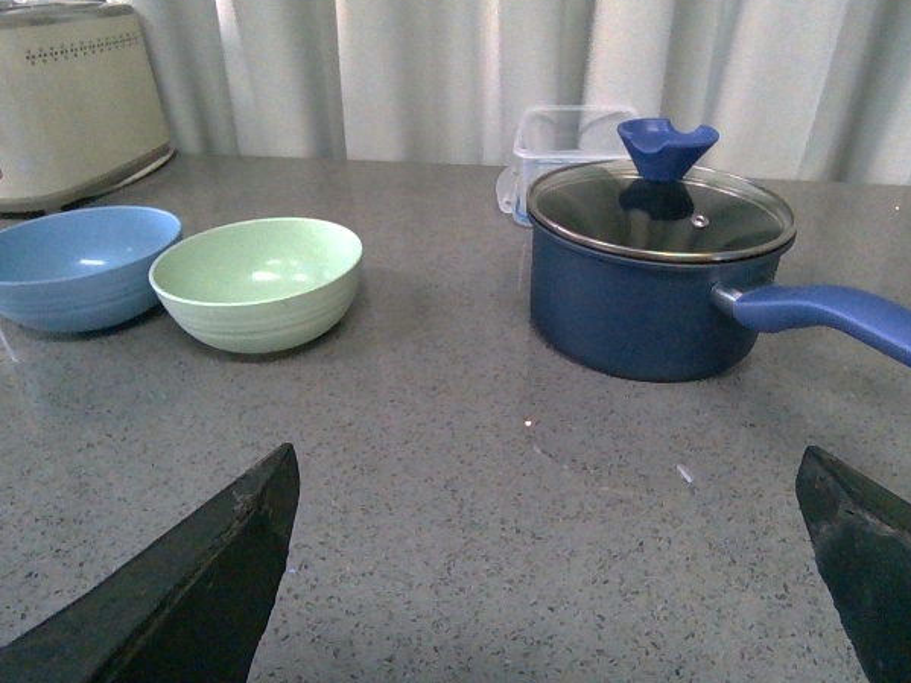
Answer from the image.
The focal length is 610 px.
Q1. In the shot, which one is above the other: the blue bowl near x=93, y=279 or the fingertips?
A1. The blue bowl near x=93, y=279

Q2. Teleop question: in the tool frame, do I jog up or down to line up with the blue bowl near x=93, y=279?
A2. down

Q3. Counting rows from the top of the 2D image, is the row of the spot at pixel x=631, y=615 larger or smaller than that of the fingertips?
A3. Larger

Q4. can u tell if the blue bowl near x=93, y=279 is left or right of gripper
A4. left

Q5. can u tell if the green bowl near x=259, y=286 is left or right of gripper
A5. left

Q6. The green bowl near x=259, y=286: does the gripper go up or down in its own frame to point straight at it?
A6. down

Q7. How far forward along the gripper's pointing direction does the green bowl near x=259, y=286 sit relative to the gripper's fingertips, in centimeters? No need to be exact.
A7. 34

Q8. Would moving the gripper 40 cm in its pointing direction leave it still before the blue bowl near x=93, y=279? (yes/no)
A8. No

